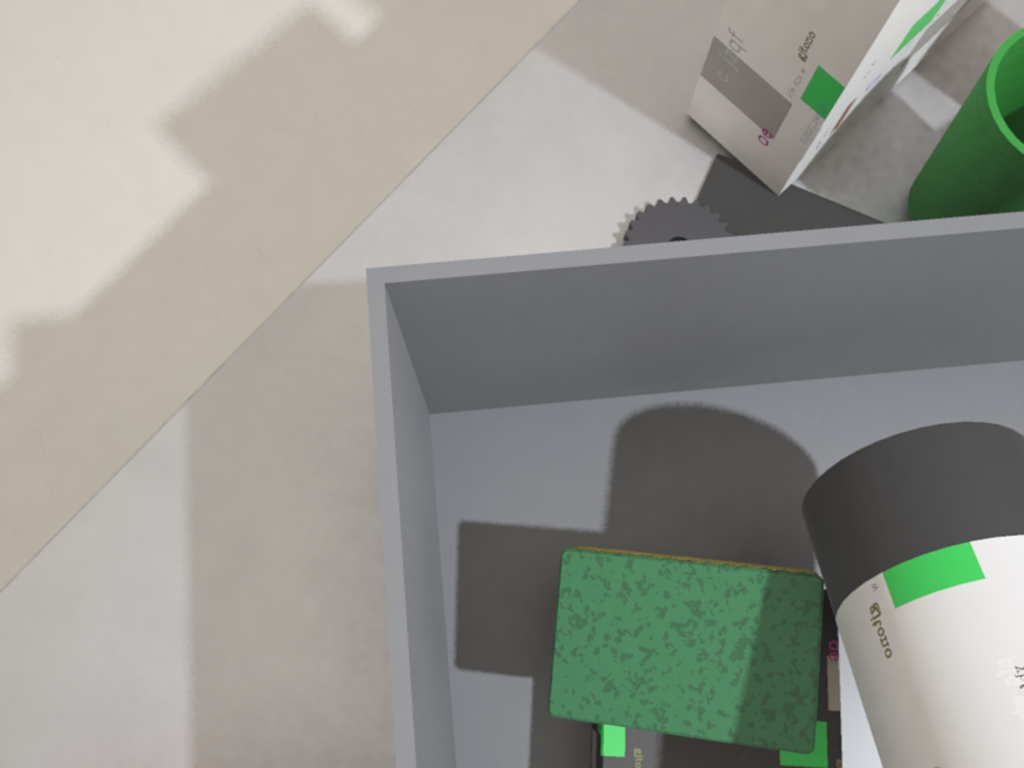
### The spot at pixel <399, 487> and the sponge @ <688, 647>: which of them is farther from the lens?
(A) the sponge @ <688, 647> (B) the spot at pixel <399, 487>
(A)

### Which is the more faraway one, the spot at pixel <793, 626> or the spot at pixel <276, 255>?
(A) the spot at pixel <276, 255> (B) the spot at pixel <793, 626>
(A)

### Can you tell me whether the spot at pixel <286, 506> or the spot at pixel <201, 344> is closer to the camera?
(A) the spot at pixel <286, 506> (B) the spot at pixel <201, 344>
(A)

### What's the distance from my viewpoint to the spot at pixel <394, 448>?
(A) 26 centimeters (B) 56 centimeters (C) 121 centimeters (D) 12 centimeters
(A)

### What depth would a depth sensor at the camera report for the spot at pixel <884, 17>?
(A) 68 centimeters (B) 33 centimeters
(B)

